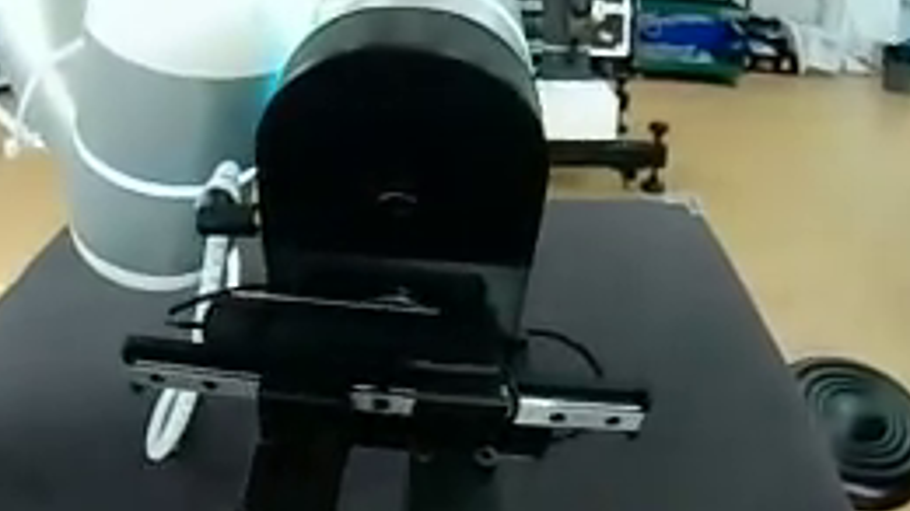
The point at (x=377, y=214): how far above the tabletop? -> Its height is 252 mm.
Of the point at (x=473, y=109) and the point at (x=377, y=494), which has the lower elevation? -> The point at (x=377, y=494) is lower.
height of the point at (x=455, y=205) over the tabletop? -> It's 254 mm up.
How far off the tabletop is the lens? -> It's 333 mm up.
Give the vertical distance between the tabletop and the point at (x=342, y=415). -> It's 208 mm up.
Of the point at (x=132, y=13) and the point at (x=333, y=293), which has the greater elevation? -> The point at (x=132, y=13) is higher.
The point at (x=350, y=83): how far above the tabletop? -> Its height is 287 mm.
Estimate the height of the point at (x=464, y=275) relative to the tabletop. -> Its height is 233 mm.
